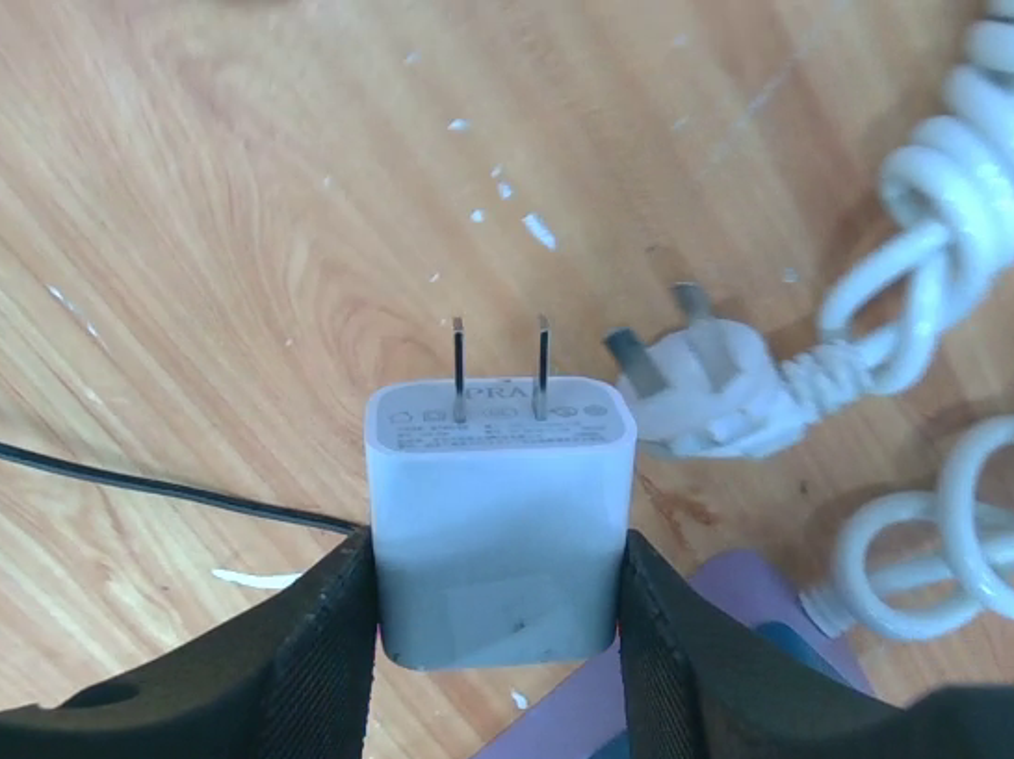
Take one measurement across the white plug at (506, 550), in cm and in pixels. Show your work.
Real span ≈ 4.7 cm
Edge pixels: (497, 379), (513, 662)
Apparent span = √((513 − 497)² + (662 − 379)²) = 283 px
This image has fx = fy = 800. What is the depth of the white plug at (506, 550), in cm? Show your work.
Depth = focal length × real span ÷ apparent span = 800 × 4.7 ÷ 283 = 13.3 cm
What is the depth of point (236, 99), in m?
0.155
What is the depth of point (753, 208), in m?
0.165
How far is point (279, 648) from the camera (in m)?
0.089
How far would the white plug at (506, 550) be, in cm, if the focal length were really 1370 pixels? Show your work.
Depth = focal length × real span ÷ apparent span = 1370 × 4.7 ÷ 283 = 22.8 cm
